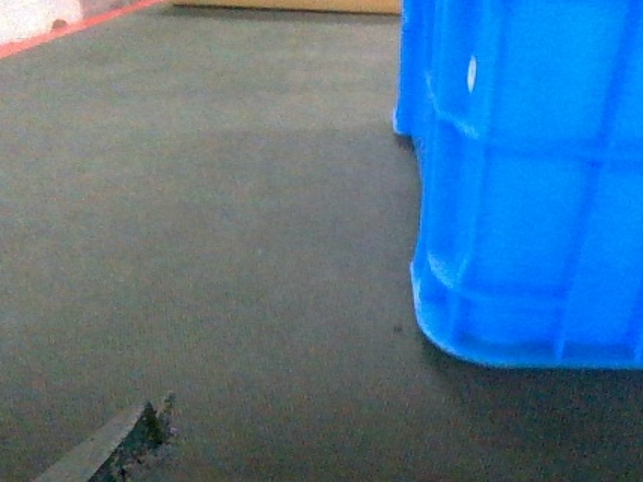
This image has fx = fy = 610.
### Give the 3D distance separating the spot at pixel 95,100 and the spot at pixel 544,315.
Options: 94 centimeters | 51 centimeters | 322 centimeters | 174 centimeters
51 centimeters

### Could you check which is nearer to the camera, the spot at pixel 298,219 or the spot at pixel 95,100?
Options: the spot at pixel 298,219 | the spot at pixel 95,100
the spot at pixel 298,219

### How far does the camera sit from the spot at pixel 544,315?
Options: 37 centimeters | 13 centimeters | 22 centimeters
22 centimeters

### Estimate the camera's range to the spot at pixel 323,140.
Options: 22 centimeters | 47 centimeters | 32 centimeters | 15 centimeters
47 centimeters

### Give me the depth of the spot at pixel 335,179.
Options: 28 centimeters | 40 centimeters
40 centimeters

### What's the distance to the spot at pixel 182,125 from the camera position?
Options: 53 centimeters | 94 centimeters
53 centimeters

